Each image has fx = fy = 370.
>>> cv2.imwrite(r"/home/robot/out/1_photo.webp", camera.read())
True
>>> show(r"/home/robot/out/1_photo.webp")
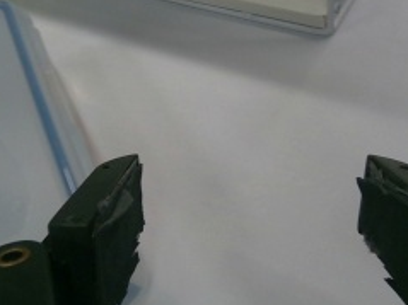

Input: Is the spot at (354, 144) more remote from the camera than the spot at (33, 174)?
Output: yep
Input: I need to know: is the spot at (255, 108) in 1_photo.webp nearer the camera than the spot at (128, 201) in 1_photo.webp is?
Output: nope
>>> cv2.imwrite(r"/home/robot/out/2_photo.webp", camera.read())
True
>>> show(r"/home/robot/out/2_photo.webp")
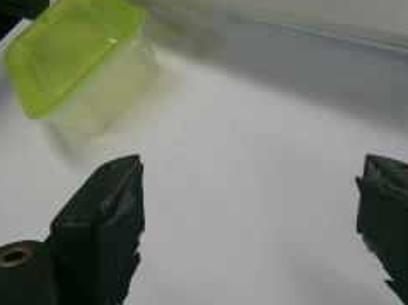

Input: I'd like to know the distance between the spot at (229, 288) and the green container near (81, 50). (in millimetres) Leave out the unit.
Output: 208
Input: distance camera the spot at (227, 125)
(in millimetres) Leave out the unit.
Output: 240
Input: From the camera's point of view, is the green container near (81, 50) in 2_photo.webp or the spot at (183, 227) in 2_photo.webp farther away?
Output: green container near (81, 50) in 2_photo.webp
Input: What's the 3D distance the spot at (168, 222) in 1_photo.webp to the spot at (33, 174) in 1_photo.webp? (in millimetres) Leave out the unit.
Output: 76
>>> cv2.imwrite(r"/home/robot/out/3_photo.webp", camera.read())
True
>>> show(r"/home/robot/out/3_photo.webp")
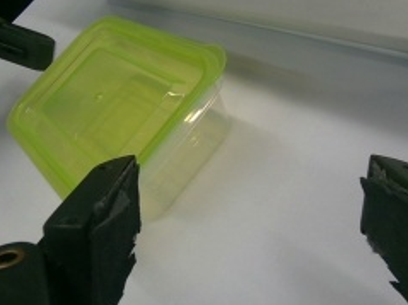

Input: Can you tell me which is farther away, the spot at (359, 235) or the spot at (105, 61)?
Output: spot at (105, 61)
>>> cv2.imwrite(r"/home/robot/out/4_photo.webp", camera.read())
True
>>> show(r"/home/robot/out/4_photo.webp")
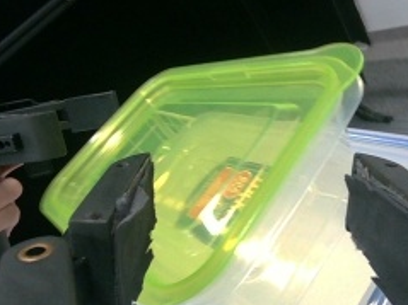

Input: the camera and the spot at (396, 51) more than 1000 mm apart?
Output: yep
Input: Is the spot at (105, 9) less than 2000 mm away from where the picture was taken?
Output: yep
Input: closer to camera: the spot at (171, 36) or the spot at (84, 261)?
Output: spot at (84, 261)
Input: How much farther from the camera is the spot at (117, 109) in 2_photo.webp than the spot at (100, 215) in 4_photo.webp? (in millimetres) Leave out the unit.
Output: 237
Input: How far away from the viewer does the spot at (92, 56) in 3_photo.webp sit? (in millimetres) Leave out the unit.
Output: 275
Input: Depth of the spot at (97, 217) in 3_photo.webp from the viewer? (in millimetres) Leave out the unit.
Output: 74
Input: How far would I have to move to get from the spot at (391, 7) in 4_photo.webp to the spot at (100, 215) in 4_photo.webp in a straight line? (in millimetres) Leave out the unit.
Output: 1874
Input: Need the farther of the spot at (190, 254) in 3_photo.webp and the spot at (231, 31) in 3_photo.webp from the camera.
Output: spot at (231, 31) in 3_photo.webp
